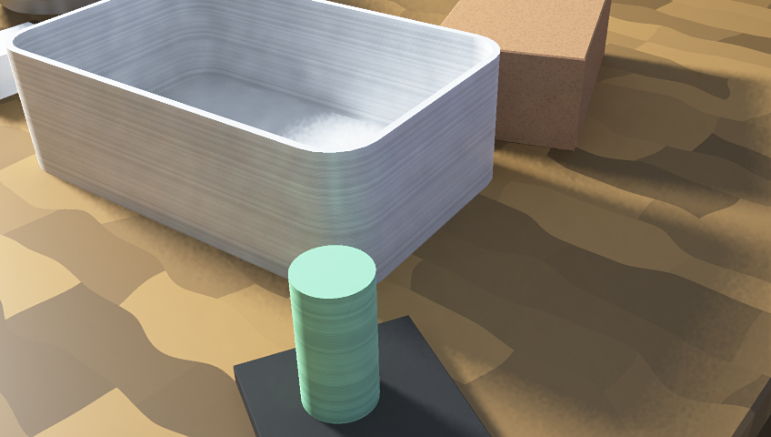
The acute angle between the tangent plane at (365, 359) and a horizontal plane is 90 deg.
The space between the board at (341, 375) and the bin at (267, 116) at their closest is 3.0 cm.
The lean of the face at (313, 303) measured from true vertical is 0 deg.
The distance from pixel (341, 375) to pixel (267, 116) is 24.3 cm.
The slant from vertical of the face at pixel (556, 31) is 90 deg.
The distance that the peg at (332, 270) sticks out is 5.3 cm.
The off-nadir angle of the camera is 56 deg.
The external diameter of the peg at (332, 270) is 2.7 cm.
